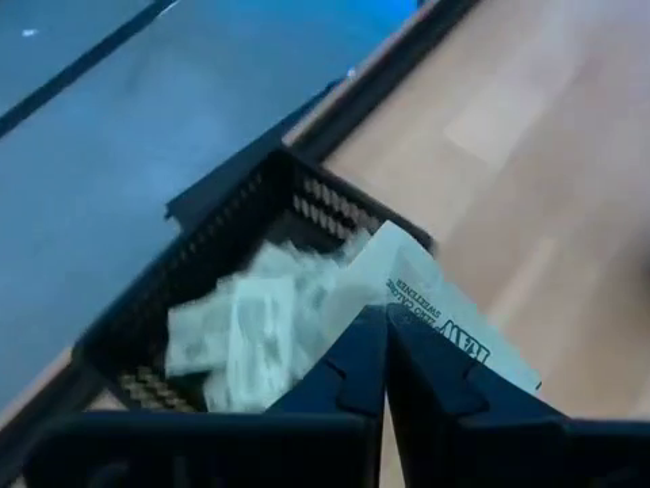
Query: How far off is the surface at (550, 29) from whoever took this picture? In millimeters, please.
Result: 361
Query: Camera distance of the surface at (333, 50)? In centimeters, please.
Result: 149.2
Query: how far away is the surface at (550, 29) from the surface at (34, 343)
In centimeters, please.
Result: 125.7
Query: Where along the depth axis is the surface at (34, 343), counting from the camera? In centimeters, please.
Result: 110.1
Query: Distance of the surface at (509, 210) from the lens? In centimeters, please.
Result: 29.3
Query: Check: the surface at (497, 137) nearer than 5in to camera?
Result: No
